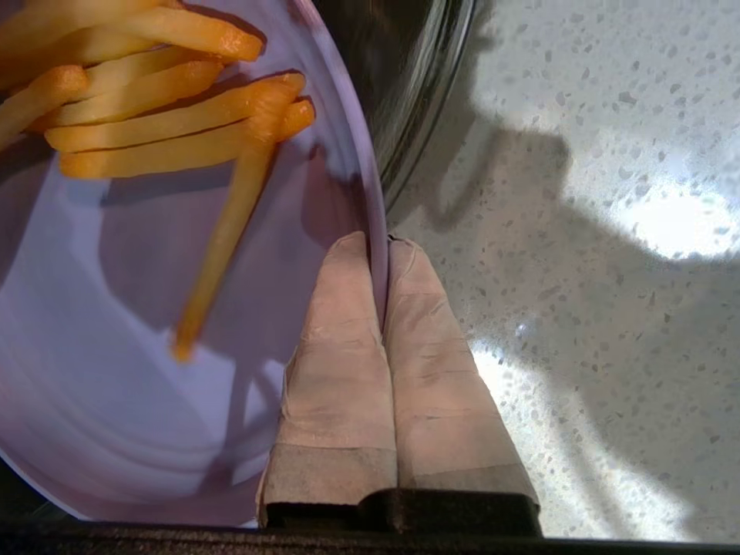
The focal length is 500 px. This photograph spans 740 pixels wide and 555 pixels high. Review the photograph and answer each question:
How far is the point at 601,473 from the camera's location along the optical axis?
21.1cm

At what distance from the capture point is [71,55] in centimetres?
14.8

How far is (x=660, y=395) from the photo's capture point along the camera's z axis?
0.642ft

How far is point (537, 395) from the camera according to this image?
0.683ft

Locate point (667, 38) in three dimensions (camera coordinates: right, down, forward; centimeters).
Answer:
(9.3, -7.5, 16.3)

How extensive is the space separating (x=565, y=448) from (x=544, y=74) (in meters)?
0.147

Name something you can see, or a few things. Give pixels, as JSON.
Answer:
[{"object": "glass turntable", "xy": [425, 101]}]

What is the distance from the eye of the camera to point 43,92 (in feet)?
0.494

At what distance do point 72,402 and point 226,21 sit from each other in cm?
14.9

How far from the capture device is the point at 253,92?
0.136 m

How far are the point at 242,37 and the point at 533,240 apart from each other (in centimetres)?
12.4

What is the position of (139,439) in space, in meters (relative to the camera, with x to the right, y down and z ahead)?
(-0.087, 0.061, 0.179)

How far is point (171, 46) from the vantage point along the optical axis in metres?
0.142

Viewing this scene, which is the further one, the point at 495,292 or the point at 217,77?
the point at 495,292

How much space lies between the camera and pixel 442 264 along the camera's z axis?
204mm

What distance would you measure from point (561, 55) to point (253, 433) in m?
0.167
